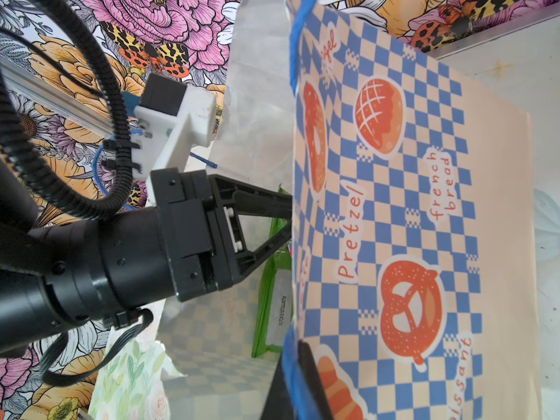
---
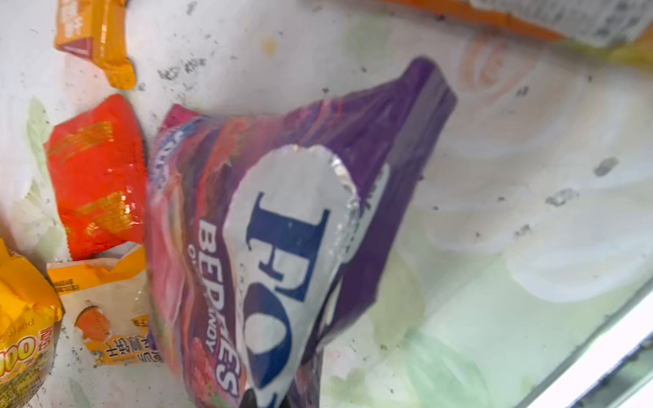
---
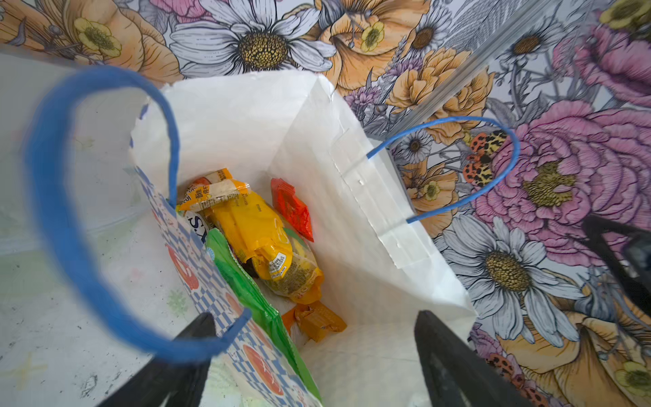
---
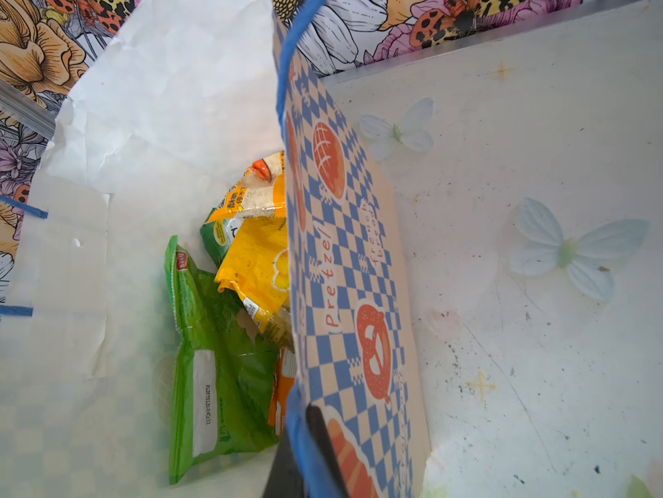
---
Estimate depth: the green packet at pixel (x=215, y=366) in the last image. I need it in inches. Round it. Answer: Estimated at 8 inches.
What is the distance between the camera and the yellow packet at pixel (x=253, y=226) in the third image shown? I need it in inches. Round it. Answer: Around 11 inches.
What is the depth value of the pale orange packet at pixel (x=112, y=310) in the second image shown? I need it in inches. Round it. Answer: Approximately 7 inches.
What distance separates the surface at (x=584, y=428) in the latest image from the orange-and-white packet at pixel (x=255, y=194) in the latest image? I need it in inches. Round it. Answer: 14 inches
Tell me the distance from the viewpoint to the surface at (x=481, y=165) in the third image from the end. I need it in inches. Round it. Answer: Roughly 6 inches.
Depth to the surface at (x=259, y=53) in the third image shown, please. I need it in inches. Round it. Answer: I'd say 20 inches.
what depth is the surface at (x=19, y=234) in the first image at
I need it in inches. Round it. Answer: It's about 4 inches away.
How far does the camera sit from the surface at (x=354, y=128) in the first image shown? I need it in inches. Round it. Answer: I'd estimate 5 inches.
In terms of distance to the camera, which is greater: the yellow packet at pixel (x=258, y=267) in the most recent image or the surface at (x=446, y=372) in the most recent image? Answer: That would be the surface at (x=446, y=372) in the most recent image.
